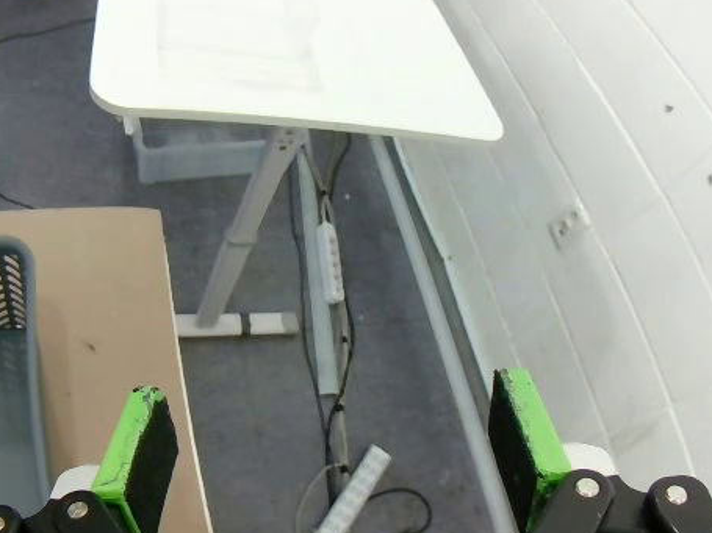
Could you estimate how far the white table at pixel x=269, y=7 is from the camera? The camera is 69.2 cm from the white table at pixel x=269, y=7.
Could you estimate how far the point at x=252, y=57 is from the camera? The camera is 61.7 cm from the point at x=252, y=57.
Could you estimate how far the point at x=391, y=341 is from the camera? The camera is 180.4 cm from the point at x=391, y=341.
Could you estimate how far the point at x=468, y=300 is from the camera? The camera is 165.4 cm from the point at x=468, y=300.
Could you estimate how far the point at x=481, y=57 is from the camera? The camera is 153.9 cm from the point at x=481, y=57.
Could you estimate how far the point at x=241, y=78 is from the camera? The camera is 58.3 cm from the point at x=241, y=78.
